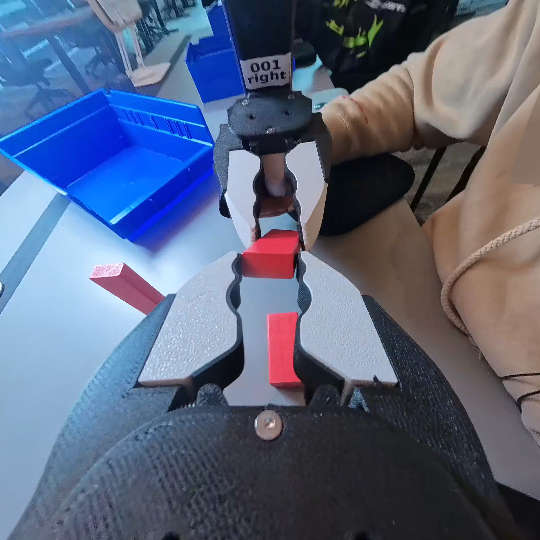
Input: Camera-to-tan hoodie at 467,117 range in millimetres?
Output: 260 mm.
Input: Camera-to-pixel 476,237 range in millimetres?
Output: 194 mm.
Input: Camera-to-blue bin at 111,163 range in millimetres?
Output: 481 mm.
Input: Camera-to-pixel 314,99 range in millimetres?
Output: 509 mm.
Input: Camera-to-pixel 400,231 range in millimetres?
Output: 284 mm.
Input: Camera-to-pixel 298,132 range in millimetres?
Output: 188 mm.
